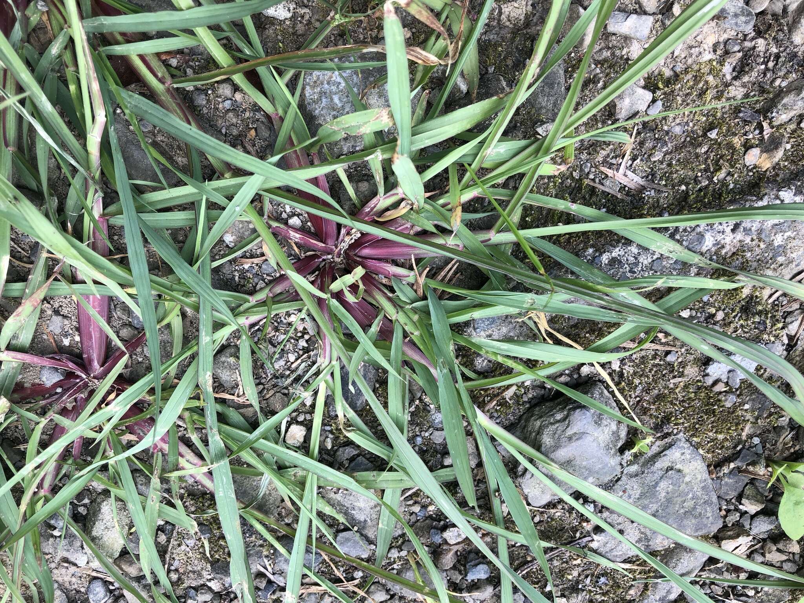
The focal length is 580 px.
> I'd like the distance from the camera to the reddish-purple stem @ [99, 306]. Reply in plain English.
Close to 19.4 cm.
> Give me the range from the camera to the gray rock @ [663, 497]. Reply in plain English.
Somewhere near 20.8 cm.
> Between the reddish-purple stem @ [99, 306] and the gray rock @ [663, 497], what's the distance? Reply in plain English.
Somewhere around 20.9 cm.
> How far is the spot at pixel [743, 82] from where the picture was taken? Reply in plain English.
Around 19.7 cm.
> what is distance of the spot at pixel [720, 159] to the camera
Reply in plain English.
Its depth is about 19.7 cm.
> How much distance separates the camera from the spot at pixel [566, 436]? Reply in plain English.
The camera is 20.2 cm from the spot at pixel [566, 436].
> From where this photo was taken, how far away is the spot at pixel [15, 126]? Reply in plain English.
Estimated at 17.7 cm.
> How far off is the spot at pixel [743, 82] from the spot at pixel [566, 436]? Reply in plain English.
About 13.6 cm.
